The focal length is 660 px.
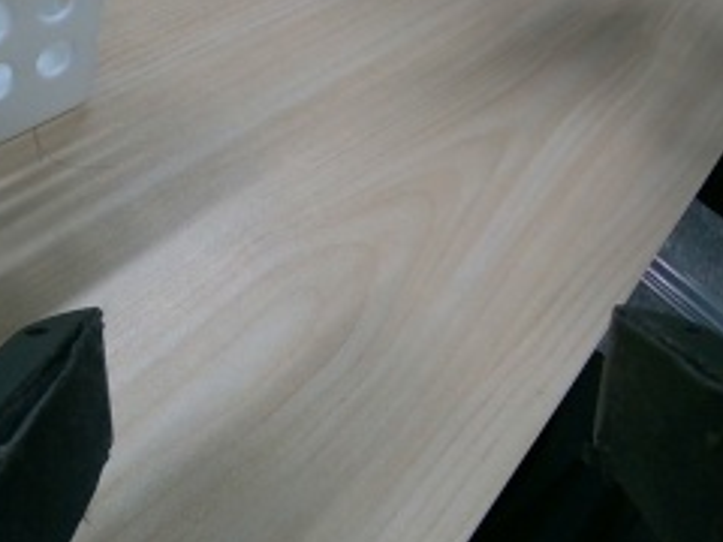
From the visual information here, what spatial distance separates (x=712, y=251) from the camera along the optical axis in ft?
4.115

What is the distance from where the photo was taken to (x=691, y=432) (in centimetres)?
7.7

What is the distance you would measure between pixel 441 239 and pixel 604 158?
0.279ft

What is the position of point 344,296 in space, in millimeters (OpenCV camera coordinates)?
(-4, 6, 163)

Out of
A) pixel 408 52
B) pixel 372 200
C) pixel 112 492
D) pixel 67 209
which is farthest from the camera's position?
pixel 408 52

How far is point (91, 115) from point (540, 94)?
0.513 feet

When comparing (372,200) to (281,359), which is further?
(372,200)

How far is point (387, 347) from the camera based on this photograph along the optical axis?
0.523ft

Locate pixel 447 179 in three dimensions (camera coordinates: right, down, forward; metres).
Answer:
(0.025, -0.027, 0.200)

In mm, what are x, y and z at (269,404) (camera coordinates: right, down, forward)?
(-20, 29, 140)

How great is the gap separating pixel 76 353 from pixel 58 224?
0.242ft

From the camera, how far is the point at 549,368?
0.576ft

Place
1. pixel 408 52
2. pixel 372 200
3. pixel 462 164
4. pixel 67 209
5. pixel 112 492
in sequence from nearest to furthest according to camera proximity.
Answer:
pixel 112 492 < pixel 67 209 < pixel 372 200 < pixel 462 164 < pixel 408 52

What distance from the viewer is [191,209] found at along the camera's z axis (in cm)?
15.9

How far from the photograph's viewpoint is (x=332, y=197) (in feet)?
0.587

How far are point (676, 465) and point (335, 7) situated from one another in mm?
191

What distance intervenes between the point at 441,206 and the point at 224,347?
0.268ft

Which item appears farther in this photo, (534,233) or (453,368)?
(534,233)

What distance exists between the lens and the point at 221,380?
0.453 ft

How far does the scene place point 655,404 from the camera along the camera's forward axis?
0.276 feet

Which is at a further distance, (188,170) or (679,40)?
(679,40)

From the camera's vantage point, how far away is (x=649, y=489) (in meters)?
0.085
